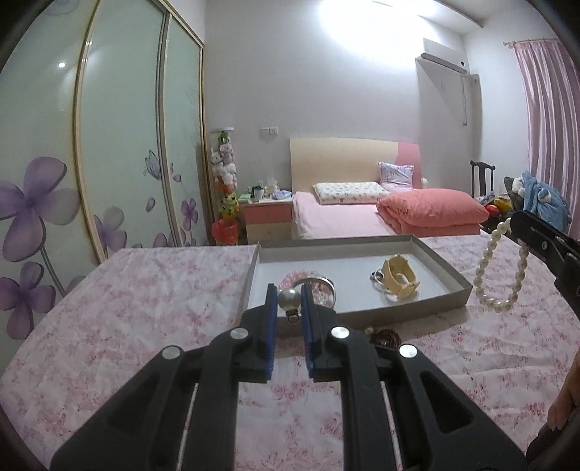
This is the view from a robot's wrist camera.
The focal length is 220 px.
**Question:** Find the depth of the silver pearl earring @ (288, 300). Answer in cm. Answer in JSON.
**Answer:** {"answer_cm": 11.8}

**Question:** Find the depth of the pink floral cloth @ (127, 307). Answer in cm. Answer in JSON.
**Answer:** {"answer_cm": 27.7}

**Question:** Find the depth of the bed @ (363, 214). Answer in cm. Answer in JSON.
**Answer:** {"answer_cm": 159.9}

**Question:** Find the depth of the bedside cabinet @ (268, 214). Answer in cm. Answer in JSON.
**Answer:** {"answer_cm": 200.5}

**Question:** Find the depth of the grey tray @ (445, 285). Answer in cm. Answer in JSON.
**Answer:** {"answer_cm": 29.9}

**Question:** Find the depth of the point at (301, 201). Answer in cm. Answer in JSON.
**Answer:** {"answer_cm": 193.6}

